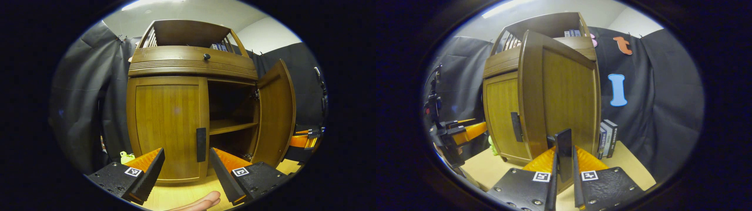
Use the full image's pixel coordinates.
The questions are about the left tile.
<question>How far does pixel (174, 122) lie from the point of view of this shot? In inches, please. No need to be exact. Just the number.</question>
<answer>12</answer>
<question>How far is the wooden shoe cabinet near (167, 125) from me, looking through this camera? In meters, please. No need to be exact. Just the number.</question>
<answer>0.29</answer>
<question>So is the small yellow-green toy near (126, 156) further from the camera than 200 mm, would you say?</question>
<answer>Yes</answer>
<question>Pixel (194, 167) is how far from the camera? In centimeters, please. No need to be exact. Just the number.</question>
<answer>30</answer>
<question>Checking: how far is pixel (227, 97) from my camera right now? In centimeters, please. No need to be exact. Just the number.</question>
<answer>67</answer>
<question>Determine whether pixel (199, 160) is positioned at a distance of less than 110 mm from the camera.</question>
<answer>No</answer>
